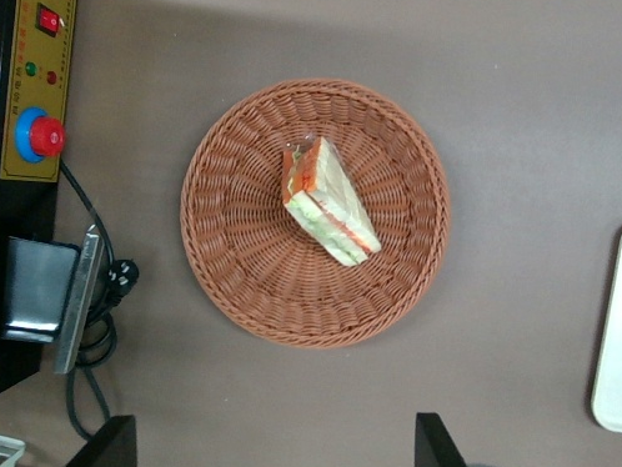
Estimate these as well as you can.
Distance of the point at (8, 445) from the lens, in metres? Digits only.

0.614

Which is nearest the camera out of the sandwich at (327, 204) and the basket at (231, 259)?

sandwich

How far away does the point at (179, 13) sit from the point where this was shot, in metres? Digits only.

0.574

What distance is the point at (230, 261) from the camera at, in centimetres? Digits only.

56.9

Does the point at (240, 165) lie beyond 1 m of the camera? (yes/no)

no

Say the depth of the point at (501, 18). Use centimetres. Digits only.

55.1

